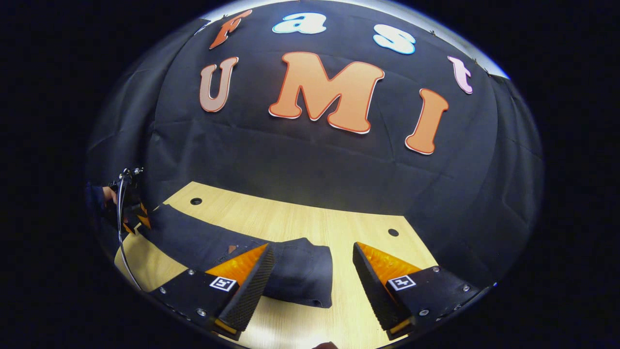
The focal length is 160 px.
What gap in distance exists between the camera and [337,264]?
394 millimetres

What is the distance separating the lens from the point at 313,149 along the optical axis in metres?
0.526

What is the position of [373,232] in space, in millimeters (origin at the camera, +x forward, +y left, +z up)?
(560, -252, -249)

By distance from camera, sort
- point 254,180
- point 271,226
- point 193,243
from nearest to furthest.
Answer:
point 193,243
point 271,226
point 254,180

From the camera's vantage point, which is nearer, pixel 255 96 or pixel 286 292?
pixel 286 292

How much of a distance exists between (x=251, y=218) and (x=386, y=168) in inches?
21.38

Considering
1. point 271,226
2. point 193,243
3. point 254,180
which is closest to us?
point 193,243

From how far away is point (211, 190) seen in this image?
23.56 inches

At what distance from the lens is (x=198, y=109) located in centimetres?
45.2

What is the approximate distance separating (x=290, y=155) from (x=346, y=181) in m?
0.236

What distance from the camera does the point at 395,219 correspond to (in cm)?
66.9

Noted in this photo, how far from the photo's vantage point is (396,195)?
611 millimetres

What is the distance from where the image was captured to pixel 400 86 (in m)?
0.382

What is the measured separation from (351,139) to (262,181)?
387 mm

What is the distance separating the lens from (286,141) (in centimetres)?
51.5

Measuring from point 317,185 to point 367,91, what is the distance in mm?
435

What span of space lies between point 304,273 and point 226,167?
0.531 meters

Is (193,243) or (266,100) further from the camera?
(266,100)

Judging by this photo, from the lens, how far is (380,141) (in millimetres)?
496

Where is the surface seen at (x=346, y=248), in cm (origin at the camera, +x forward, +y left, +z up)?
(46.1, -11.7, -26.7)

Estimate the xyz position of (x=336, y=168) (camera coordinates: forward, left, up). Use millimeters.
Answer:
(559, -93, 41)

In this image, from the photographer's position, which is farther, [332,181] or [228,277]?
[332,181]

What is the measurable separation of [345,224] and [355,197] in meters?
0.136
